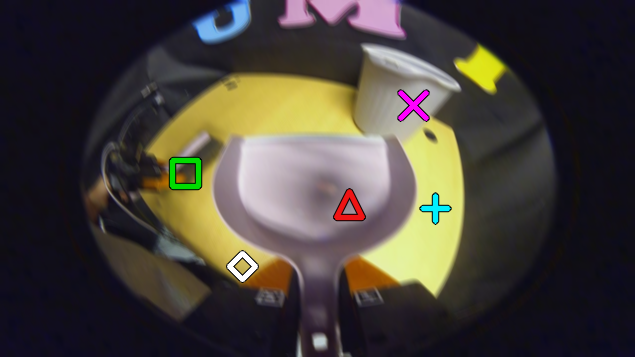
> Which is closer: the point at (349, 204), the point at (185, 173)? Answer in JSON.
{"value": "point at (349, 204)"}
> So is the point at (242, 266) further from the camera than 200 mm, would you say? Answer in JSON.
{"value": true}
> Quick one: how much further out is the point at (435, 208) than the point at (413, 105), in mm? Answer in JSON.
{"value_mm": 78}
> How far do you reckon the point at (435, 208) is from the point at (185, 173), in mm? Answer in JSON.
{"value_mm": 579}
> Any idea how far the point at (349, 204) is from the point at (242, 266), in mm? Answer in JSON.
{"value_mm": 261}
